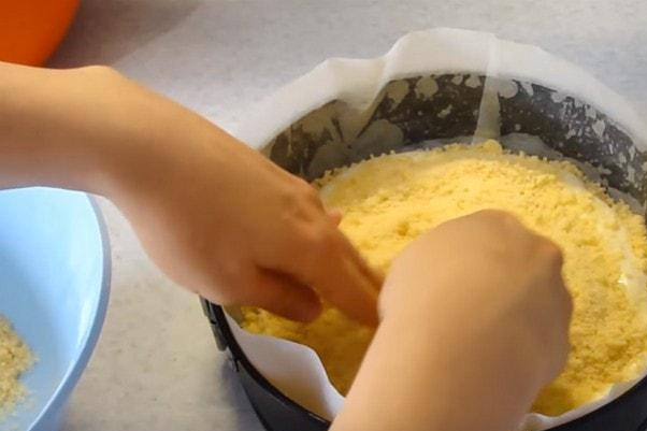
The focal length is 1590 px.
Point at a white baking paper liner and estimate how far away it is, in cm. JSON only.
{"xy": [362, 92], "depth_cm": 87.4}
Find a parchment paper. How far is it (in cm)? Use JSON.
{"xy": [463, 110], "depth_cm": 89.3}
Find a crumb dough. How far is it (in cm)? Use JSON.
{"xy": [545, 209], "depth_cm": 84.1}
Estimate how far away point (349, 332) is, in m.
0.769
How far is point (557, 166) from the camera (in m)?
0.876
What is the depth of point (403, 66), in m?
0.871
